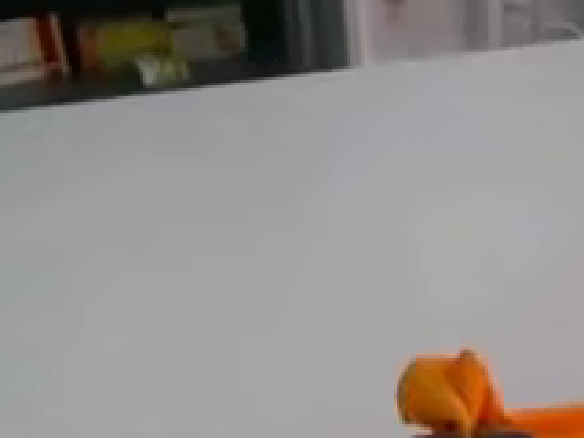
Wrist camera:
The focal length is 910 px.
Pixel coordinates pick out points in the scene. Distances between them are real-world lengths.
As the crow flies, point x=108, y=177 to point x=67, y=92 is 121.2 cm.
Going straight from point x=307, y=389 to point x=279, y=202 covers 15.8 cm.
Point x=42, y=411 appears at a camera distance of 35.2 cm.
